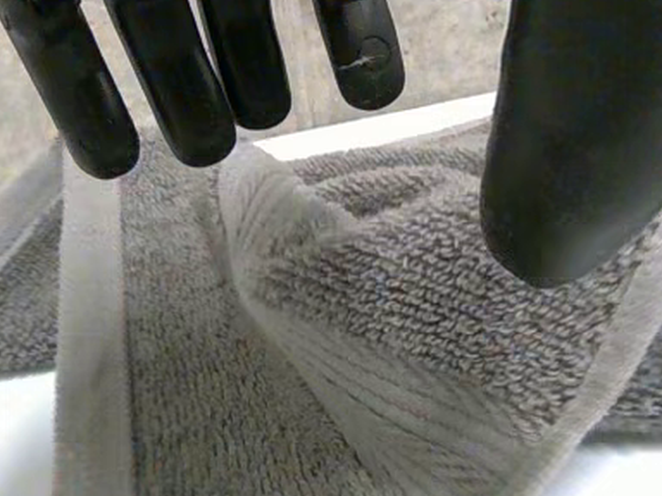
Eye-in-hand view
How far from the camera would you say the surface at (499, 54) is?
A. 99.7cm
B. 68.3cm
B

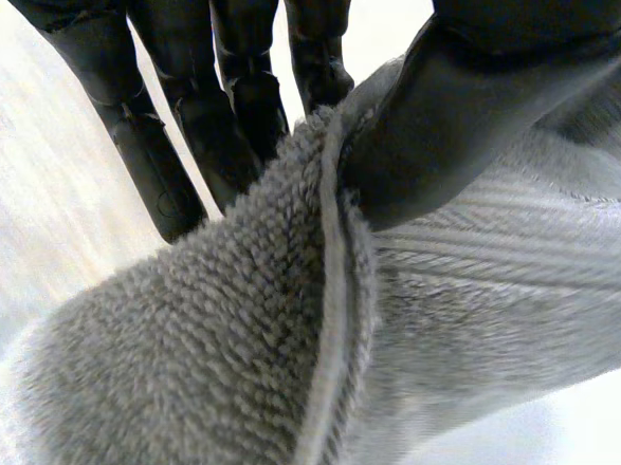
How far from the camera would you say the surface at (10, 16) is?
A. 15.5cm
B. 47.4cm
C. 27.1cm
B

